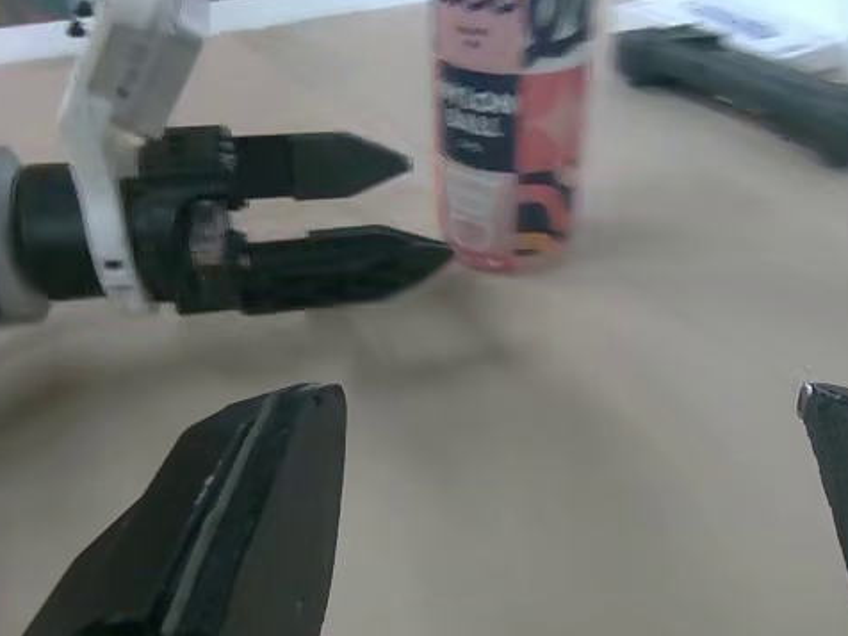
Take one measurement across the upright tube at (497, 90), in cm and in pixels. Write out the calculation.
Actual size ≈ 6.4 cm
Edge pixels: (435, 90), (588, 90)
Apparent size = 588 − 435 = 153 px
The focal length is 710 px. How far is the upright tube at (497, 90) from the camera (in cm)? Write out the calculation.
Distance from the camera = focal length × actual size / apparent size = 710 × 6.4 / 153 = 29.7 cm
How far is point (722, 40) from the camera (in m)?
0.539
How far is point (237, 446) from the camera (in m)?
0.071
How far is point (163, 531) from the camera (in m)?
0.061
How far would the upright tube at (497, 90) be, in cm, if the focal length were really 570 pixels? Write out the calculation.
Distance from the camera = focal length × actual size / apparent size = 570 × 6.4 / 153 = 23.8 cm
